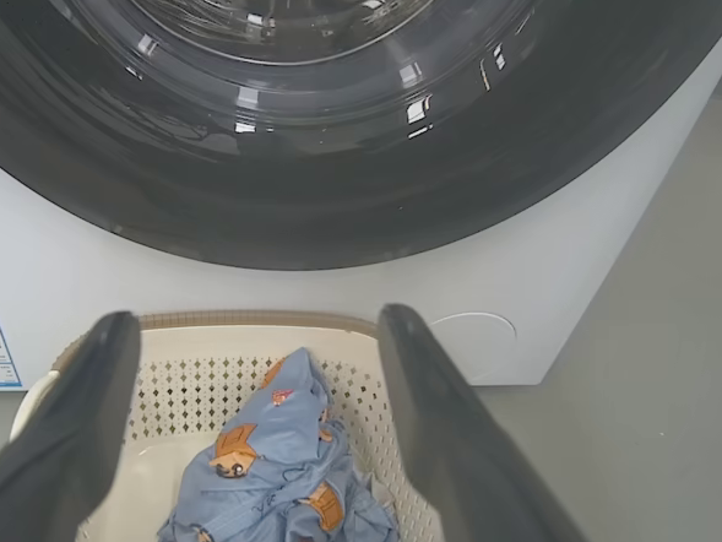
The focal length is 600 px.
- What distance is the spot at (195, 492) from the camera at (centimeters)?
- roughly 44.2 centimeters
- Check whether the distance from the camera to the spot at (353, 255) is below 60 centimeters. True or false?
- true
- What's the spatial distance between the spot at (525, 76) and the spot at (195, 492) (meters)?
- roughly 0.359 meters
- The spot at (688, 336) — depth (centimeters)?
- roughly 75.7 centimeters
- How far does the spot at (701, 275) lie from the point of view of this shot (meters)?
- roughly 0.849 meters
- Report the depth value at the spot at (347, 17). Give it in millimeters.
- roughly 377 millimeters
